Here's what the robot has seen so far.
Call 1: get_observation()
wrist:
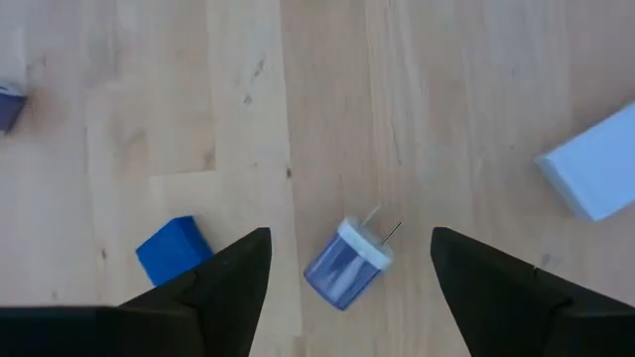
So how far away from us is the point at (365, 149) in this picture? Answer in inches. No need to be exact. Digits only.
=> 7
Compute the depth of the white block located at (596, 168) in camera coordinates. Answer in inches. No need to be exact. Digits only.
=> 5
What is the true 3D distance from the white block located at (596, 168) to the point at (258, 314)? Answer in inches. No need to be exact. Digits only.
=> 6
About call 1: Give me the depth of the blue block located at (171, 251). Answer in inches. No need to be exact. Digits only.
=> 7
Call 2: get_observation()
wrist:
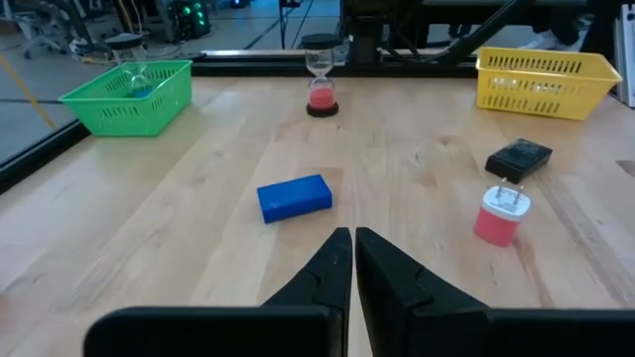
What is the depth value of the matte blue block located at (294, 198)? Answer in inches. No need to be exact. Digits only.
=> 11
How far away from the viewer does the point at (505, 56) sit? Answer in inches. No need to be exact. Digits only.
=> 19
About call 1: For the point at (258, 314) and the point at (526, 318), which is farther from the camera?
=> point at (258, 314)
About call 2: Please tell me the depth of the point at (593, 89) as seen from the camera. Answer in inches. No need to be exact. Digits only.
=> 15
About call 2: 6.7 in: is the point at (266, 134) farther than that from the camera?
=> yep
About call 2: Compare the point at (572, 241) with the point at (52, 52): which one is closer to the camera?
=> point at (572, 241)
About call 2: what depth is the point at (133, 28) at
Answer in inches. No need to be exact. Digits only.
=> 141
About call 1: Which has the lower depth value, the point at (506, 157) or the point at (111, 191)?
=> point at (506, 157)
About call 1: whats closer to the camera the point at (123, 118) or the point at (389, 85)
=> point at (389, 85)
